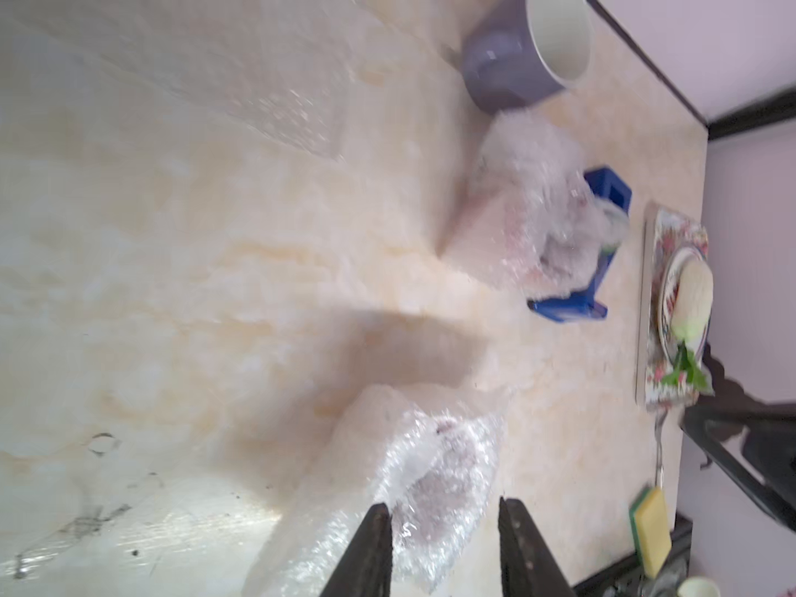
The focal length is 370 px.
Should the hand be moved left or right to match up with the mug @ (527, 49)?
right
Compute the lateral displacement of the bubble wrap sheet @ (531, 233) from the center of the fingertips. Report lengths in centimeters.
right 6.8
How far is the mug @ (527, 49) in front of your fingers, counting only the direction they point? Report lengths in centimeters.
28.1
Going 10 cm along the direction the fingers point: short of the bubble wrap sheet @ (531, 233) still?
Yes.
